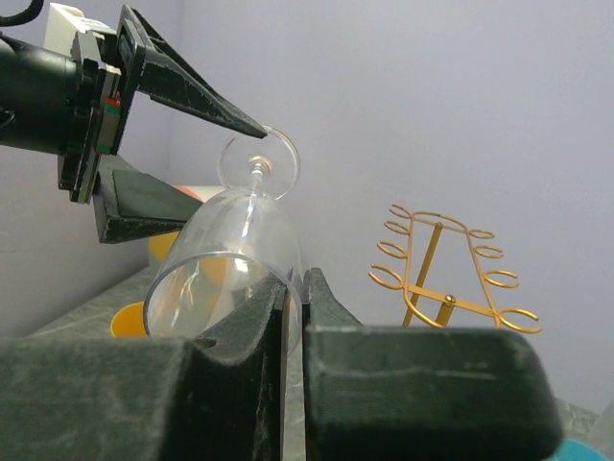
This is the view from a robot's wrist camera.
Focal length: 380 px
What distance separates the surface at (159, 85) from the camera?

About 19.0cm.

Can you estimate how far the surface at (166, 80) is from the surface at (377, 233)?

About 63.3cm.

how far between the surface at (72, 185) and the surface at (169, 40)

About 64.5cm.

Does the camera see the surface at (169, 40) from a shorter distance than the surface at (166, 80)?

No.

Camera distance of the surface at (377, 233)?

About 78.2cm.

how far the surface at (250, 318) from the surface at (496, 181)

About 69.5cm.

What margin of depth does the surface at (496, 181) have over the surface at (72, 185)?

About 47.2cm.

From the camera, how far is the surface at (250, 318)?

About 9.3cm.

